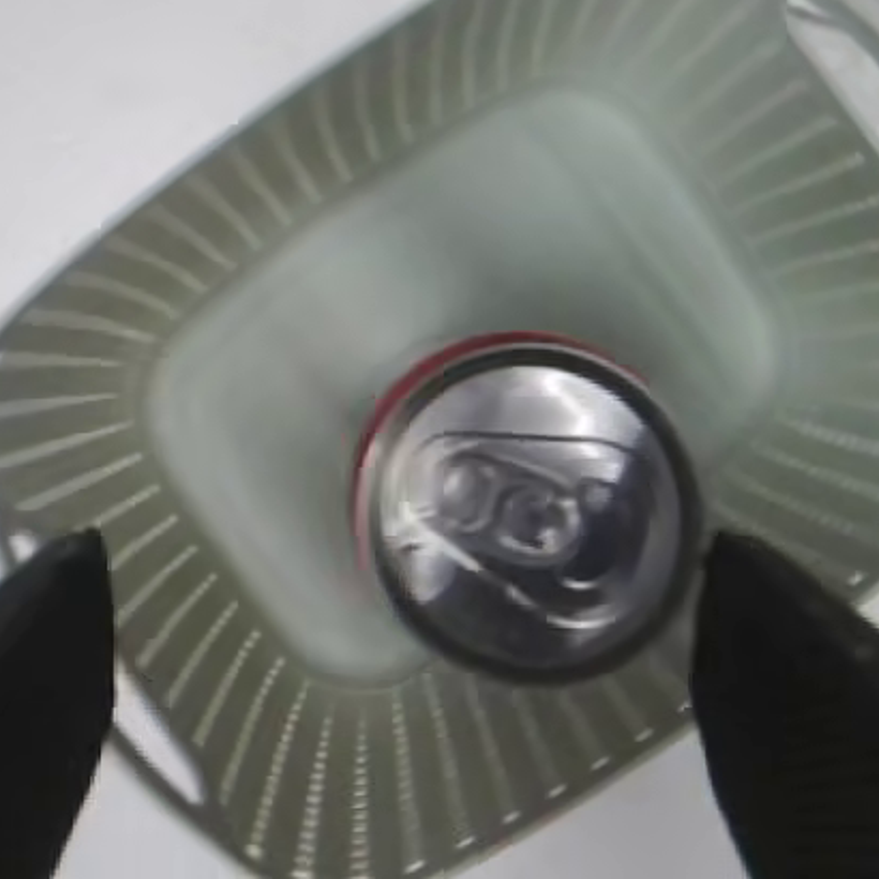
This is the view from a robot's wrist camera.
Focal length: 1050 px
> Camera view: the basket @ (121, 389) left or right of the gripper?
left
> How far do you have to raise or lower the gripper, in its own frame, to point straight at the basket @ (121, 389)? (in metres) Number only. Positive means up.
-0.043
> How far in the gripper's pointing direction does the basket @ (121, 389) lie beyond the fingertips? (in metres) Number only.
0.165
